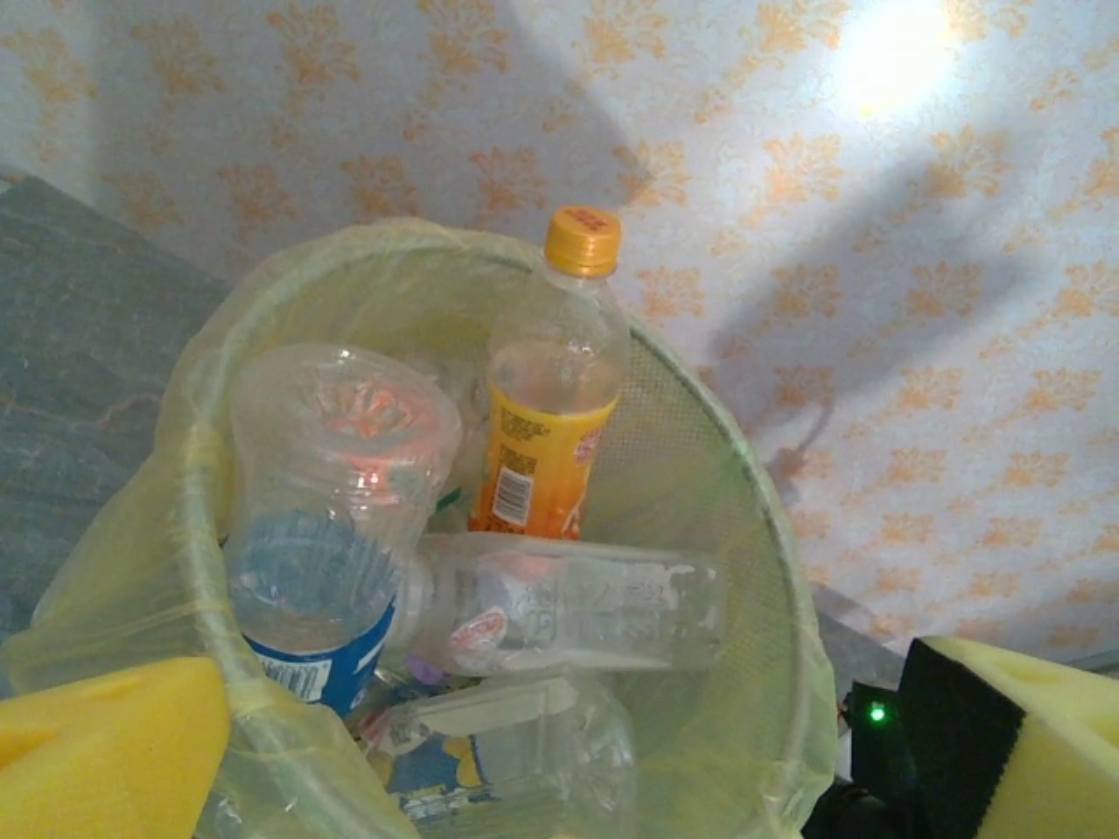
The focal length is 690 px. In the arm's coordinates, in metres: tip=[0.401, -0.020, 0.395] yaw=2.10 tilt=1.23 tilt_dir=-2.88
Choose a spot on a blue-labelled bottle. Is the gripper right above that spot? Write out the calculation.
Blue-labelled bottle: pixel (317, 603)
Spot straight below the gripper: (284, 807)
Gap right in the image: about -0.004 m
Gap up in the image: about 0.051 m
Image right, in the arm's axes = (cos(yaw), sin(yaw)) = (cos(2.10), sin(2.10)) = (-0.505, 0.863)
Image up, in the arm's axes = (-sin(yaw), cos(yaw)) = (-0.863, -0.505)
Move = gap right * image right + gap up * image up = -0.004 * (-0.505, 0.863) + 0.051 * (-0.863, -0.505) = (-0.042, -0.029) m
Target = tip + move = (0.401, -0.020) + (-0.042, -0.029) = (0.359, -0.049) m
Length of the move = sqrt((-0.042)^2 + (-0.029)^2) = 0.051 m
Lined up (within 0.02 m)? 0.051 >= 0.02, so no
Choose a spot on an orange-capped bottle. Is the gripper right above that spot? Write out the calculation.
Orange-capped bottle: pixel (556, 387)
Spot straight below the gripper: (284, 807)
Gap right in the image: about 0.077 m
Gap up in the image: about 0.173 m
Image right, in the arm's axes = (cos(yaw), sin(yaw)) = (cos(2.10), sin(2.10)) = (-0.505, 0.863)
Image up, in the arm's axes = (-sin(yaw), cos(yaw)) = (-0.863, -0.505)
Move = gap right * image right + gap up * image up = 0.077 * (-0.505, 0.863) + 0.173 * (-0.863, -0.505) = (-0.188, -0.021) m
Target = tip + move = (0.401, -0.020) + (-0.188, -0.021) = (0.213, -0.041) m
Length of the move = sqrt((-0.188)^2 + (-0.021)^2) = 0.189 m
Lined up (within 0.02 m)? 0.189 >= 0.02, so no
